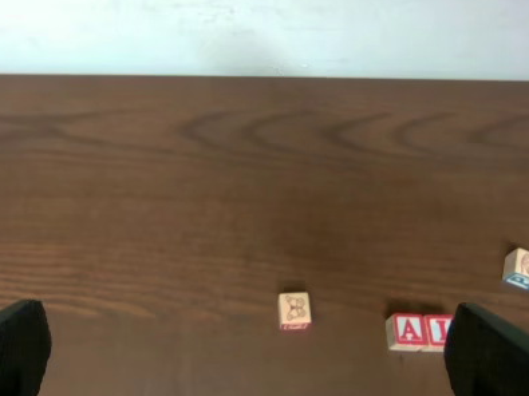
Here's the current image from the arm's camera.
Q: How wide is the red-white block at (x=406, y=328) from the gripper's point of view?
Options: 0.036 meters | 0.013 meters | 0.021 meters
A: 0.036 meters
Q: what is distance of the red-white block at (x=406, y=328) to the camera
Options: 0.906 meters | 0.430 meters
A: 0.430 meters
